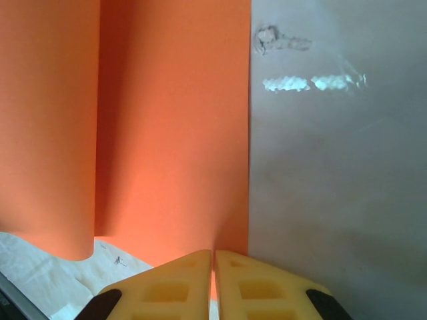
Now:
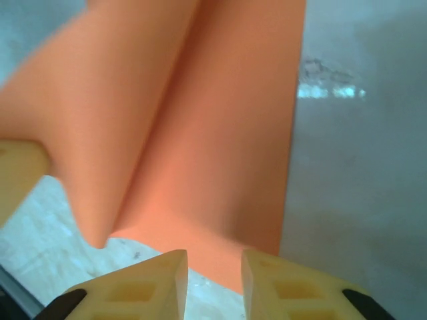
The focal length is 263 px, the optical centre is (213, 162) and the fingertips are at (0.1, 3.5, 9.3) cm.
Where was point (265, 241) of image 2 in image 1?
[236, 241]
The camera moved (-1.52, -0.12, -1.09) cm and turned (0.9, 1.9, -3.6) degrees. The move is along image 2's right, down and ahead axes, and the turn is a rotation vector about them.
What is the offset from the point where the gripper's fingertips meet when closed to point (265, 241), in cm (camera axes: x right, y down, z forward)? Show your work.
In image 1: (236, 241)
Lens distortion: small
Corrected for the turn = (236, 241) rotated by (-0.9, -1.9, 3.6) degrees = (222, 246)
Shift in x = 222 - 265 = -43 px
Pixels from centre = 222 - 213 = 9 px
Depth = (focal length × move right - pixels from centre × move ahead) / shift = (263 × (-1.52) - 9 × (-1.09)) / (-43) = (-399.76 - (-9.81)) / (-43) = -389.95 / (-43) = 9.1 cm
Right of the camera = (x - centre x) × depth / focal length = (265 - 213) × 9.1 / 263 = 1.8 cm
Down from the camera = (y - centre y) × depth / focal length = (241 - 162) × 9.1 / 263 = 2.7 cm
Offset = (right, down, depth) - fingertips = (1.8, 2.7, 9.1) - (0.1, 3.5, 9.3) = (1.7, -0.8, -0.2) cm
Between the fingers? yes
